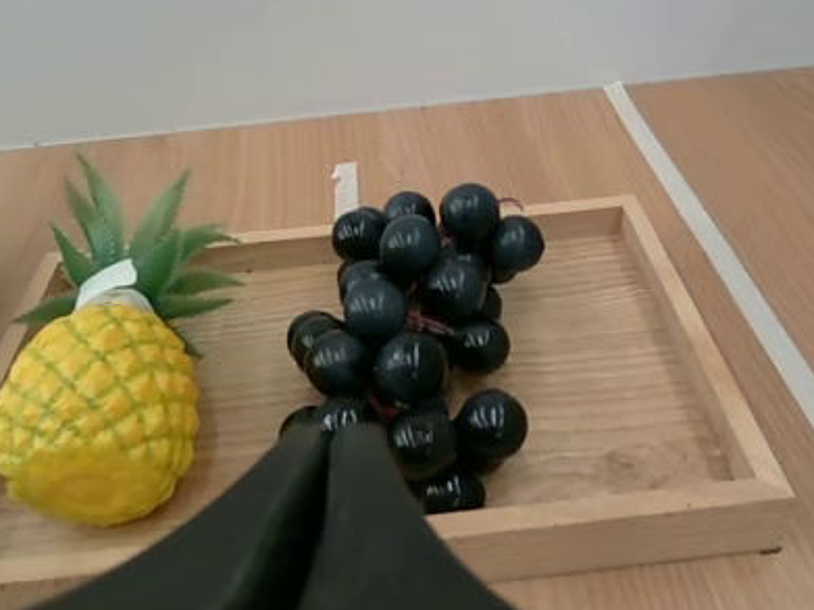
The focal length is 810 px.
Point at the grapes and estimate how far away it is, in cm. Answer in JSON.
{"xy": [421, 338], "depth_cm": 24.1}
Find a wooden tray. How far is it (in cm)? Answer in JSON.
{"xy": [631, 536], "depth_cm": 23.1}
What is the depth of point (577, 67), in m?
0.487
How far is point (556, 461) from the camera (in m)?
0.264
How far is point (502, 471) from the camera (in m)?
0.261
